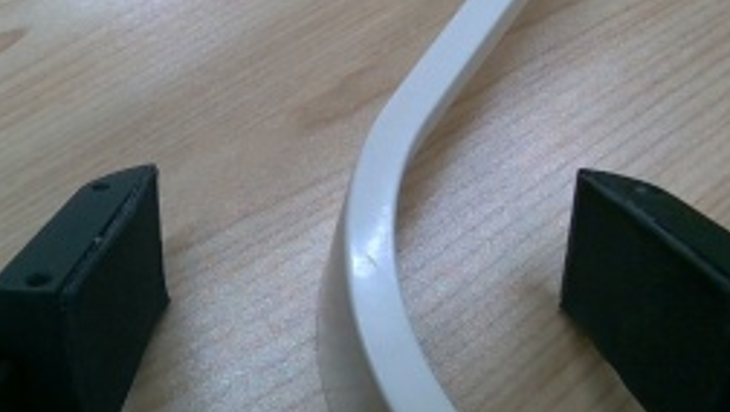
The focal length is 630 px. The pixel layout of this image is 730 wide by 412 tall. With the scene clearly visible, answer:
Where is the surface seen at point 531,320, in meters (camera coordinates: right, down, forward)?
(0.027, 0.019, 0.109)

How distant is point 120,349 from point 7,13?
9.3 centimetres

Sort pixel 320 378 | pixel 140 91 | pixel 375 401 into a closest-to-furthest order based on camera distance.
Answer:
pixel 375 401
pixel 320 378
pixel 140 91

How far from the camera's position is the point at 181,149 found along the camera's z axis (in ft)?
0.385

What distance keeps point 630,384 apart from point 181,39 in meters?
0.103

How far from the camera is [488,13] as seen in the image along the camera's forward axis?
9.9 centimetres

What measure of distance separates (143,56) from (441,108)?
69mm

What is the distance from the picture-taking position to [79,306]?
2.51 inches

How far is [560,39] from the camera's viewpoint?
0.138m

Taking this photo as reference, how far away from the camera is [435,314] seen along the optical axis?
108 mm

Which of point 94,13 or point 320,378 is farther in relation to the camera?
point 94,13

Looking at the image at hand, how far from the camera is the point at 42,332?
62 mm

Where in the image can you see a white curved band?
(450, 73)

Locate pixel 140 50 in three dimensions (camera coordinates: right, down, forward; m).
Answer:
(-0.047, -0.033, 0.127)

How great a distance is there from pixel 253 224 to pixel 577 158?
2.49 inches

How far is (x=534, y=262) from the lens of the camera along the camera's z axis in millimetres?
114

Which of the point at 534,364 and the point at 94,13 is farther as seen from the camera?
the point at 94,13

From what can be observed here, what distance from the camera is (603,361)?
107 millimetres
